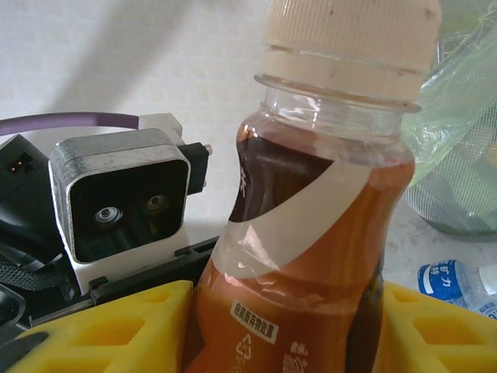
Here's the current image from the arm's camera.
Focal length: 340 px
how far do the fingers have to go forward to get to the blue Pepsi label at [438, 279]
9.7 inches
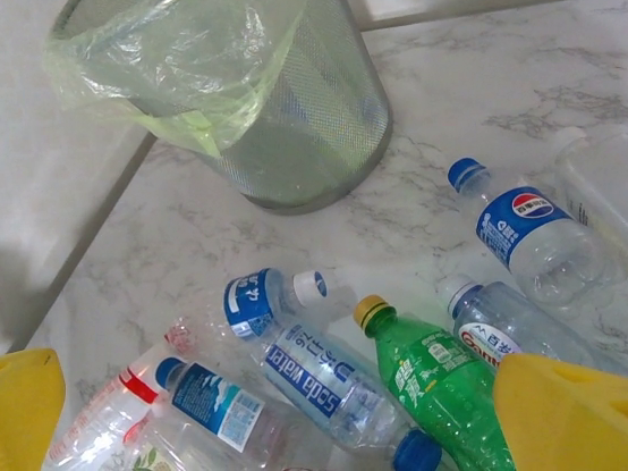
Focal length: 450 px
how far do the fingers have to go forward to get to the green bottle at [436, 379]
5.7 inches
